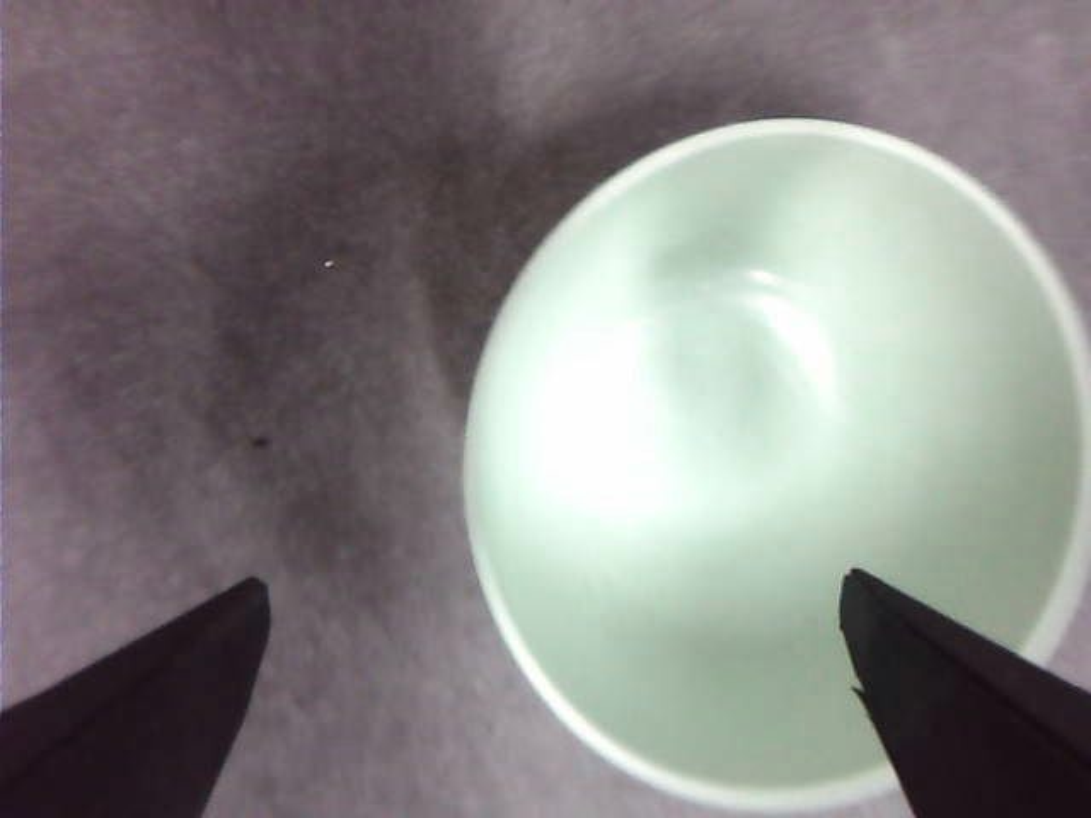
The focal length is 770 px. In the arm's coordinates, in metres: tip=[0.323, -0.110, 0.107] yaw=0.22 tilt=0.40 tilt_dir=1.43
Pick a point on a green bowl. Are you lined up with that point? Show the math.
Green bowl: at (786, 362)
Where the gripper would land: (533, 550)
Offset right in the picture ≈ 0.073 m
Offset up in the picture ≈ 0.043 m
Picture right, in the arm's axes = (cos(yaw), sin(yaw)) = (cos(0.22), sin(0.22)) = (0.976, 0.218)
Picture up, in the arm's axes = (-sin(yaw), cos(yaw)) = (-0.218, 0.976)
Move = offset right * picture right + offset up * picture up = 0.073 * (0.976, 0.218) + 0.043 * (-0.218, 0.976) = (0.062, 0.058) m
Target = tip + move = (0.323, -0.110) + (0.062, 0.058) = (0.385, -0.052) m
Distance to move = sqrt(0.062^2 + 0.058^2) = 0.085 m
Lined up (within 0.02 m)? 0.085 >= 0.02, so no
